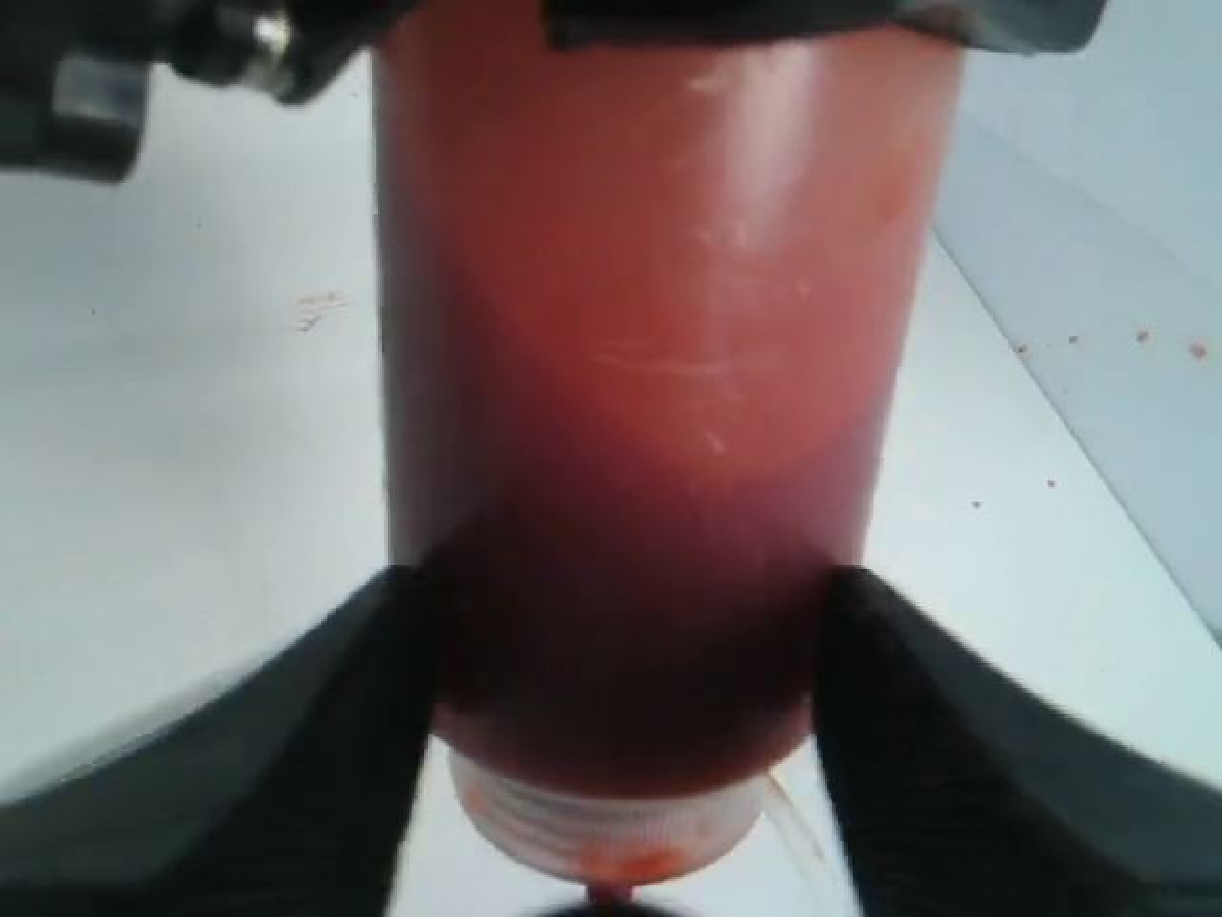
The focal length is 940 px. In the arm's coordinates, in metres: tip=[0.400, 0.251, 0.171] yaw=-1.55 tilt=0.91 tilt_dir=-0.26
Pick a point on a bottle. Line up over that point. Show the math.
Bottle: at (631, 344)
Spot straight below the gripper: (621, 684)
Gap right in the picture ~ -0.017 m
Gap up in the picture ~ 0.021 m
Picture right, in the arm's axes = (cos(yaw), sin(yaw)) = (cos(-1.55), sin(-1.55)) = (0.021, -1.000)
Picture up, in the arm's axes = (-sin(yaw), cos(yaw)) = (1.000, 0.021)
Move = gap right * picture right + gap up * picture up = -0.017 * (0.021, -1.000) + 0.021 * (1.000, 0.021) = (0.021, 0.017) m
New position = tip + move = (0.400, 0.251) + (0.021, 0.017) = (0.421, 0.268) m
Distance to move = sqrt(0.021**2 + 0.017**2) = 0.027 m
Lined up before the move (within 0.02 m)? 0.027 >= 0.02, so no
